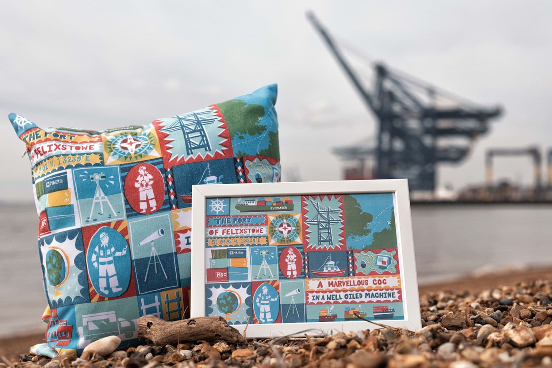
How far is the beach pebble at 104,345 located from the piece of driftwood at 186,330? Around 0.126 m, point to point.
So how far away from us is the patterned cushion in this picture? It's roughly 0.911 m from the lens.
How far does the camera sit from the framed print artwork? It's about 0.873 m away.
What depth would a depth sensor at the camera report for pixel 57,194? Somewhere near 0.905 m.
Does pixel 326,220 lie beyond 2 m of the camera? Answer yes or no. no
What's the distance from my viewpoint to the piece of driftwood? Roughly 0.839 m from the viewpoint.
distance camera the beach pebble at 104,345 About 0.857 m.
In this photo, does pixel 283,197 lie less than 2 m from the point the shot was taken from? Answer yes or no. yes
